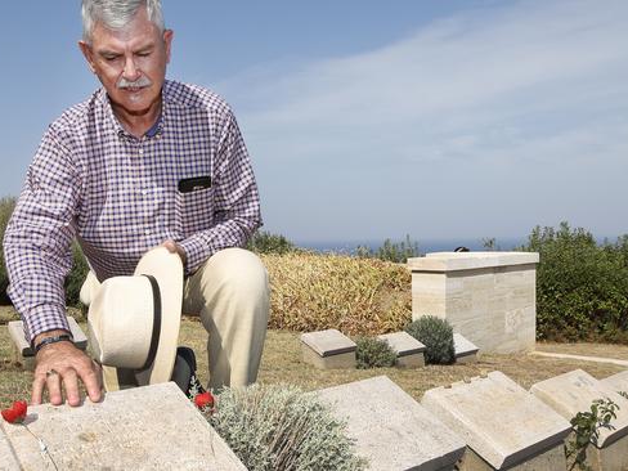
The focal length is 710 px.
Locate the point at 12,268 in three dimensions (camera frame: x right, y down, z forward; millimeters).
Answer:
(-1128, 123, 2668)

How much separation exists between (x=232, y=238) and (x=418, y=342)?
5.99 meters

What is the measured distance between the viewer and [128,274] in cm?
317

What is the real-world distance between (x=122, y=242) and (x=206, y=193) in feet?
1.34

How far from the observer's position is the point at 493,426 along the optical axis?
384cm

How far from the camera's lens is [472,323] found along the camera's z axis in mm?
10933

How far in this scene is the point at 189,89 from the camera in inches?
125

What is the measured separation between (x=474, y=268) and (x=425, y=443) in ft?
25.7

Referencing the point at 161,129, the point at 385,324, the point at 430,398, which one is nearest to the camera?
the point at 161,129

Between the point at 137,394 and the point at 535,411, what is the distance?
2.78m

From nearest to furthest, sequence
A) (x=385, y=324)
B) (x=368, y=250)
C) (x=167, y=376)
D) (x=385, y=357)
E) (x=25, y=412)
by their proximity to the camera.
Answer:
1. (x=25, y=412)
2. (x=167, y=376)
3. (x=385, y=357)
4. (x=385, y=324)
5. (x=368, y=250)

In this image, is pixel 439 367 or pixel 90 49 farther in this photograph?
pixel 439 367

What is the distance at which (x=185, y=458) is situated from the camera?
79.7 inches

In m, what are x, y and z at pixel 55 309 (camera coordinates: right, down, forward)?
(-0.92, 0.26, 2.54)

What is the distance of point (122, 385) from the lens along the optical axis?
2755mm

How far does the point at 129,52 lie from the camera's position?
2.76 meters

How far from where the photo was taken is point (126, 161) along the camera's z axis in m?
2.99

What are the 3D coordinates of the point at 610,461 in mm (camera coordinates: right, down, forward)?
(1935, 1474, 4653)

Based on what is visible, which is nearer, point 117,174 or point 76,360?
point 76,360

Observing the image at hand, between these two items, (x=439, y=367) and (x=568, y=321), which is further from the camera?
(x=568, y=321)

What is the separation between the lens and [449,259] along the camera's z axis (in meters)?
10.3

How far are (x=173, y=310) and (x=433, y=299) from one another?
8.31 metres

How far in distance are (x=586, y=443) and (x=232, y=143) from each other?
3.00 m
